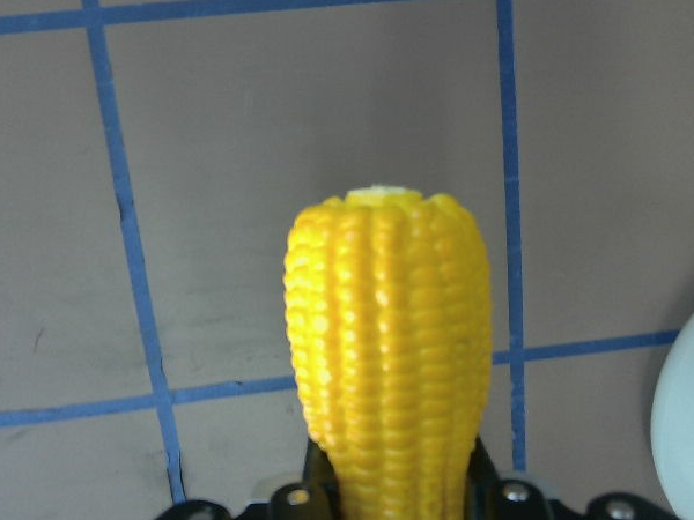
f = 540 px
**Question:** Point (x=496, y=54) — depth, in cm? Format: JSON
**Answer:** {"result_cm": 32.5}

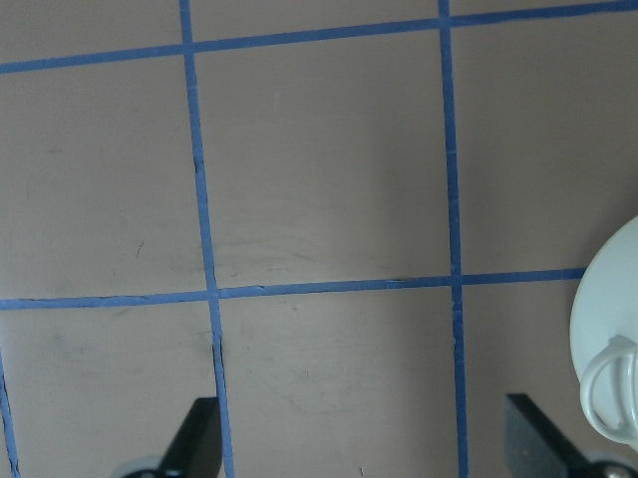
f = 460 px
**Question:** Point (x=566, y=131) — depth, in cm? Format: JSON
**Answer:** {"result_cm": 42.0}

